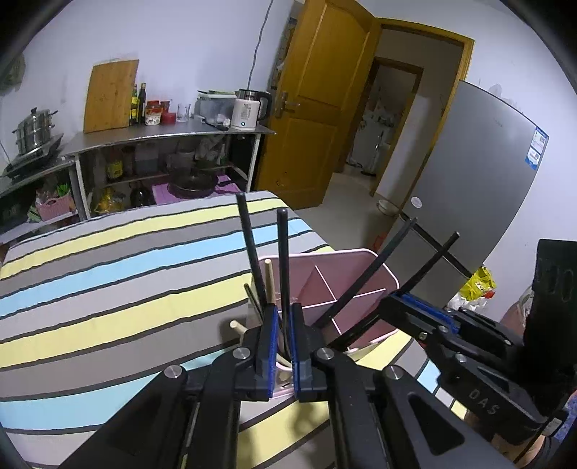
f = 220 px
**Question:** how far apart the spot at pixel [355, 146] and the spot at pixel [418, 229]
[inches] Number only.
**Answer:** 108.3

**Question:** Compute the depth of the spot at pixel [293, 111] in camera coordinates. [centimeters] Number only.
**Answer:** 124.2

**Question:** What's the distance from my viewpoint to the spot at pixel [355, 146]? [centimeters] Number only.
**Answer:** 313.2

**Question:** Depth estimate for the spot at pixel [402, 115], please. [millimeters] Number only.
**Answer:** 2099

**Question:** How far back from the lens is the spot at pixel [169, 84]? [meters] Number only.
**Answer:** 0.933

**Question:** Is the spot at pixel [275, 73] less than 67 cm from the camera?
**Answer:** No.

